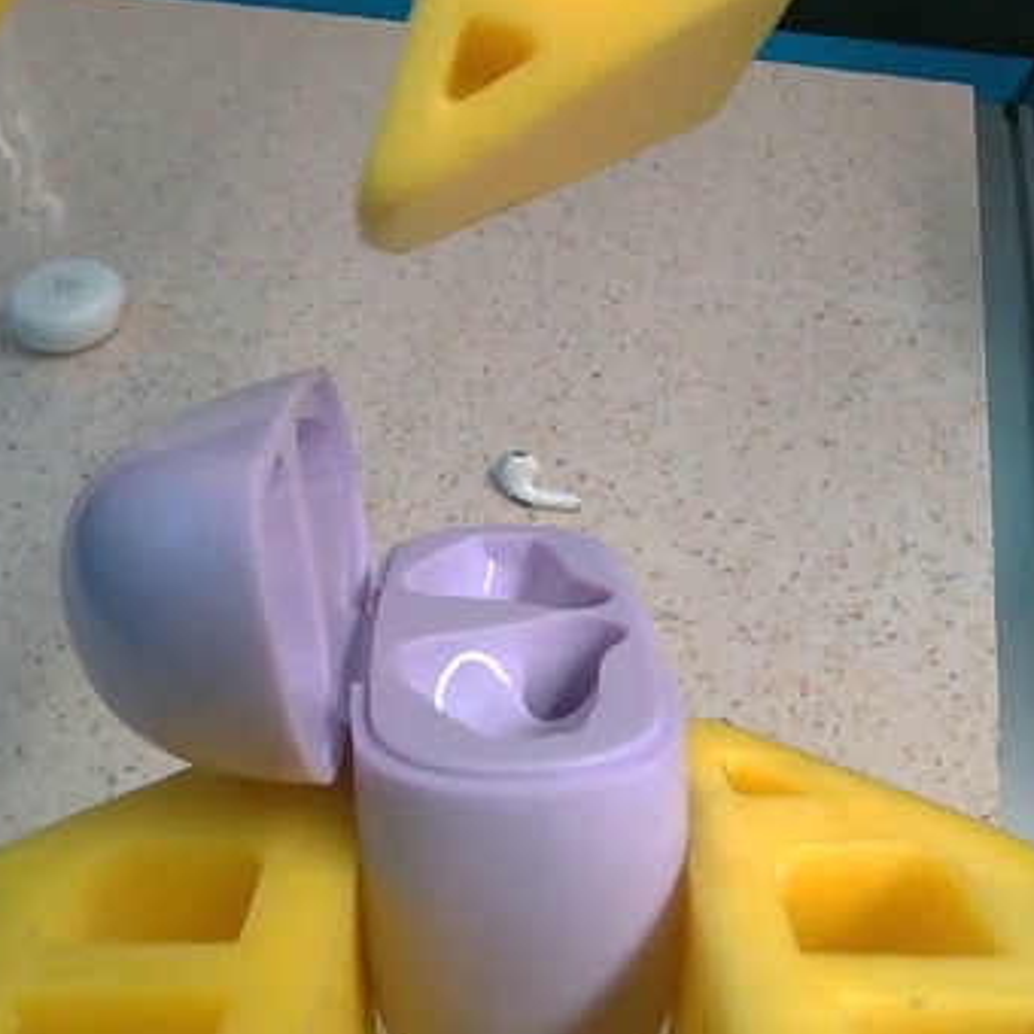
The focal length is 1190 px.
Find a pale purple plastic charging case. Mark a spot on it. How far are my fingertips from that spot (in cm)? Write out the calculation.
Where the fingertips would meet: at (523, 785), depth ~ 9.3 cm
Pale purple plastic charging case: at (497, 685), depth ~ 7.8 cm
Ahead = object depth - fingertip depth = 7.8 - 9.3 = -1.5 cm
Right of the fingertips ~ -0.2 cm
Down from the fingertips ~ -1.2 cm
Total distance = sqrt(ahead**2 + right**2 + down**2) = sqrt((-1.5)**2 + (-0.2)**2 + (-1.2)**2) = 1.9 cm
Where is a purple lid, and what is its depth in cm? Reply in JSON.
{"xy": [214, 548], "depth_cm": 6.6}
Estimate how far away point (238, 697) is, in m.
0.067
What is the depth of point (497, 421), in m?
0.456
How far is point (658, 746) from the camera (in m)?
0.067
